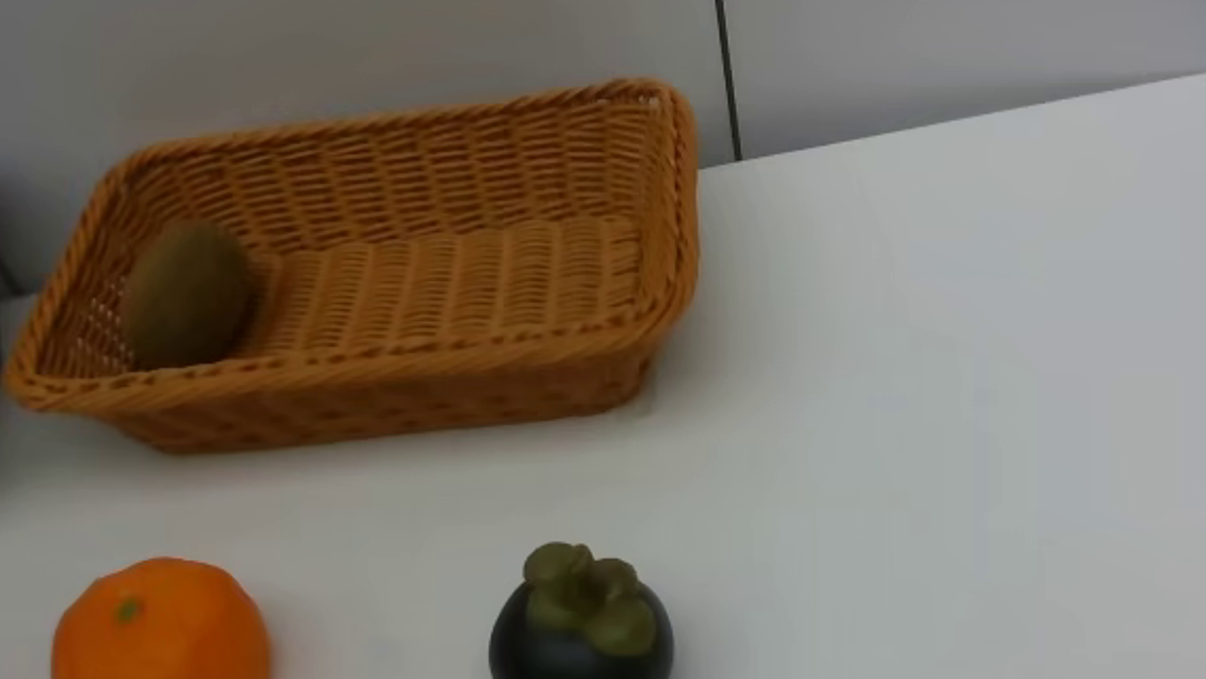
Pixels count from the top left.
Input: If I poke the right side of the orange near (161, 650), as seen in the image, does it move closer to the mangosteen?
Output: no
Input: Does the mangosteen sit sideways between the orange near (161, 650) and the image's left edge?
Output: no
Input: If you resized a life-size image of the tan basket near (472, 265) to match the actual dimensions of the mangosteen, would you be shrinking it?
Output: yes
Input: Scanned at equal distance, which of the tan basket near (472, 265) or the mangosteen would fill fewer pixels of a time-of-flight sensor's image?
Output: the mangosteen
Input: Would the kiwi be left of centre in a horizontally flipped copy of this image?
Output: no
